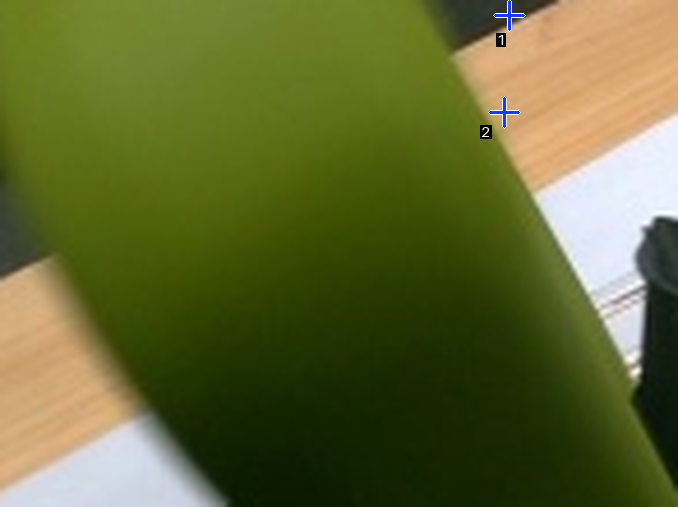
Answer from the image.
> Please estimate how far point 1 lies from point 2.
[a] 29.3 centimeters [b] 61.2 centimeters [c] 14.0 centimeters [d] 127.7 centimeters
[d] 127.7 centimeters
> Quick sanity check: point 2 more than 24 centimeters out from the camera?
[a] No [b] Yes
[b] Yes
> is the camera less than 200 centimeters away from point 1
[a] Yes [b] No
[a] Yes
